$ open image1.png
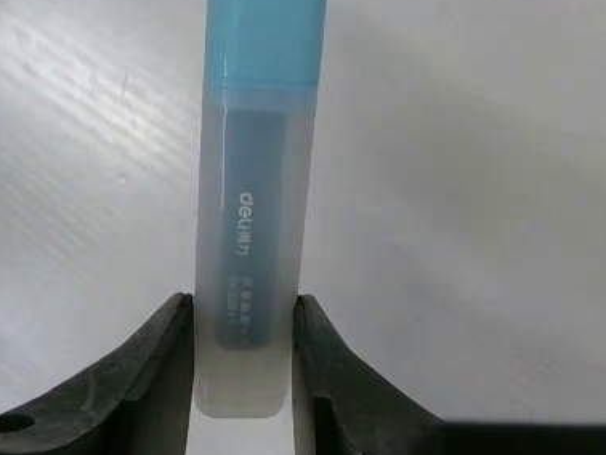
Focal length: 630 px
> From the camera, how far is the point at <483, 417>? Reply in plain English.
Relative to the camera, the point at <483, 417> sits at a depth of 27.0 centimeters.
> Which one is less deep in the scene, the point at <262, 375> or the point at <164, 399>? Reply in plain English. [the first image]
In the depth comparison of the point at <262, 375> and the point at <164, 399>, the closer one is the point at <164, 399>.
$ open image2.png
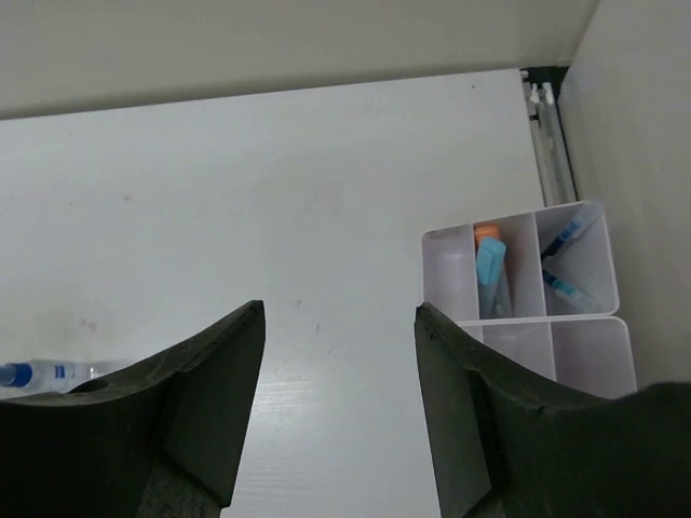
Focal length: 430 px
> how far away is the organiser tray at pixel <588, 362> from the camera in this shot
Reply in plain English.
The organiser tray at pixel <588, 362> has a depth from the camera of 33.2 centimeters.
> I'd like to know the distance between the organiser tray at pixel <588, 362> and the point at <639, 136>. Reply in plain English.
Going straight from the organiser tray at pixel <588, 362> to the point at <639, 136> covers 21.9 centimeters.
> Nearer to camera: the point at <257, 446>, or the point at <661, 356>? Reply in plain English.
Measured from the camera, the closer of the point at <257, 446> and the point at <661, 356> is the point at <661, 356>.
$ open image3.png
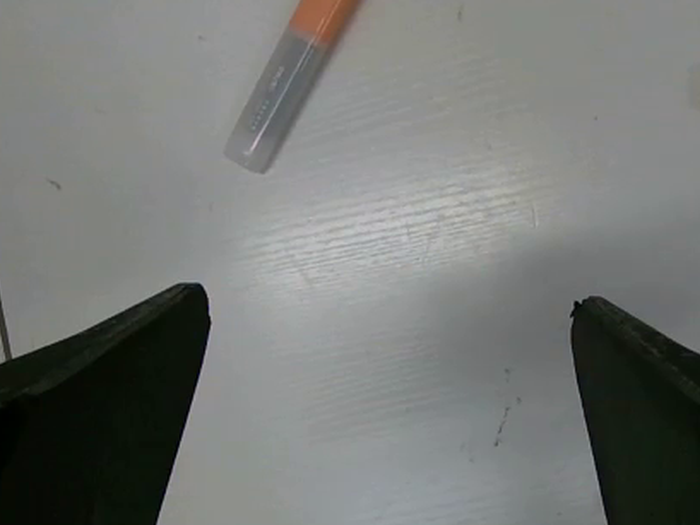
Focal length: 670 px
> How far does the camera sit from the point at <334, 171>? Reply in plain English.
The camera is separated from the point at <334, 171> by 35.2 centimeters.
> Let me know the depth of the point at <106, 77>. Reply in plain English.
The camera's distance to the point at <106, 77> comes out to 38.2 centimeters.
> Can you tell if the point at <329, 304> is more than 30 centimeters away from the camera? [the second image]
yes
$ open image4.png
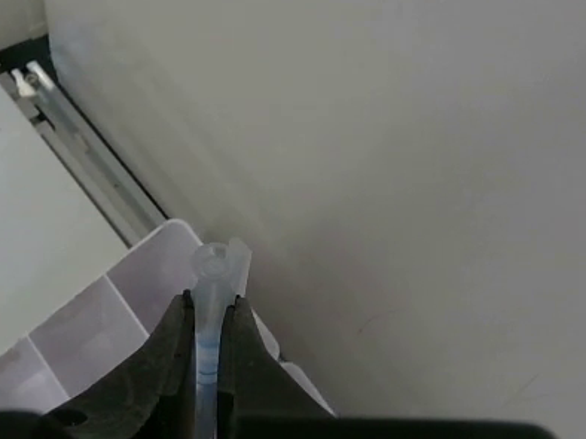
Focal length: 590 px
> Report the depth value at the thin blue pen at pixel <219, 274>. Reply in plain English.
The thin blue pen at pixel <219, 274> appears at a camera distance of 12.9 centimeters.
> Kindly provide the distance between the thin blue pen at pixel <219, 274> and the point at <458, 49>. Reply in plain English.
Taking depth into account, the thin blue pen at pixel <219, 274> and the point at <458, 49> are 13.0 centimeters apart.
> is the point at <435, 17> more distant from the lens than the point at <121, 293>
no
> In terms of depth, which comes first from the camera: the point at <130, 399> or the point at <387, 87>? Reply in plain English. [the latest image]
The point at <130, 399> and the point at <387, 87> differ in depth, and the closer of them is the point at <130, 399>.
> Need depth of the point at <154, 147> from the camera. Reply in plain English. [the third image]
The z-distance from the camera to the point at <154, 147> is 37.6 centimeters.
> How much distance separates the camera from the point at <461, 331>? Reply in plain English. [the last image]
The distance from the camera to the point at <461, 331> is 29.3 centimeters.
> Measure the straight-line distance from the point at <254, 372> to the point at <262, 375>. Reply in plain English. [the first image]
From the point at <254, 372> to the point at <262, 375> it is 0.2 centimeters.
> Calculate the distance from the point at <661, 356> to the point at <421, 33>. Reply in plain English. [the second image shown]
Between the point at <661, 356> and the point at <421, 33>, the distance is 41.8 centimeters.
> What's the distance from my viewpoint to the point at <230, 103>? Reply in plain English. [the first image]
The z-distance from the camera to the point at <230, 103> is 12.2 centimeters.
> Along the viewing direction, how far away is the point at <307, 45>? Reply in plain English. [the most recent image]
The point at <307, 45> appears at a camera distance of 26.4 centimeters.
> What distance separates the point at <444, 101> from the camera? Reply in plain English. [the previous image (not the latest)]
The estimated depth of the point at <444, 101> from the camera is 33.7 centimeters.
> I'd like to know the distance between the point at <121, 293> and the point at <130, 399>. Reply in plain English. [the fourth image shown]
The point at <130, 399> lies at a distance from the point at <121, 293> of about 26.5 centimeters.
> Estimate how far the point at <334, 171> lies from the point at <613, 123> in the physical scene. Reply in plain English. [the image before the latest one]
The straight-line distance between the point at <613, 123> and the point at <334, 171> is 14.3 centimeters.
